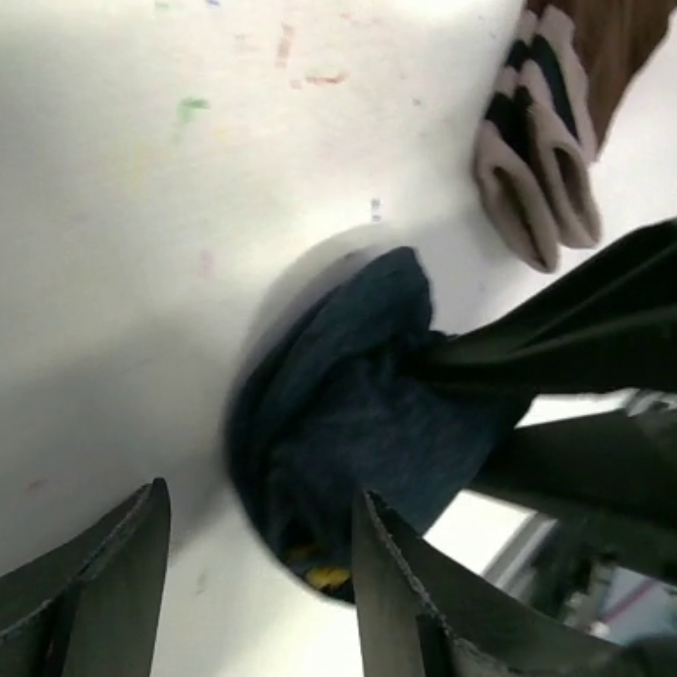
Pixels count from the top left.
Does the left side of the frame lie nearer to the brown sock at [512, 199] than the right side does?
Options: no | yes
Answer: no
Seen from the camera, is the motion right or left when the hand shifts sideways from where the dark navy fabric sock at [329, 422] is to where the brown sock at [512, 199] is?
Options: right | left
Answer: right
